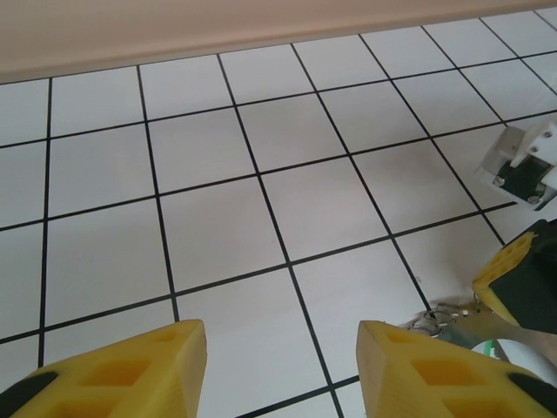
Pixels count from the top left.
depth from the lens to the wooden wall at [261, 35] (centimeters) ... 47.1
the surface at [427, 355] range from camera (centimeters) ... 7.1
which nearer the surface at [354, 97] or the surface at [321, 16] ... surface at [354, 97]
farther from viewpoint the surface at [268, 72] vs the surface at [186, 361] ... surface at [268, 72]
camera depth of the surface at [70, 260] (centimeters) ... 29.1
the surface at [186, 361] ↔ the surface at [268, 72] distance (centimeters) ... 40.4
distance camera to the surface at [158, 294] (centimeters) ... 28.0
